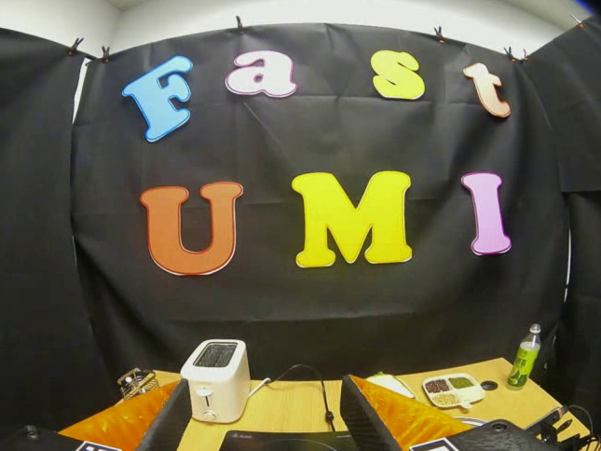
Query: Looking at this photo, what's the depth of pixel column 277, row 449? Answer in cm. Roughly is fine. Digits only.
Result: 38
Query: Looking at this photo, what's the depth of pixel column 352, row 138? Answer in cm. Roughly is fine. Digits only.
Result: 89
Query: Looking at this photo, what's the depth of pixel column 404, row 315? Answer in cm. Roughly is fine. Digits only.
Result: 82
Query: Looking at this photo, what's the depth of pixel column 136, row 261? Answer in cm. Roughly is fine. Digits only.
Result: 79
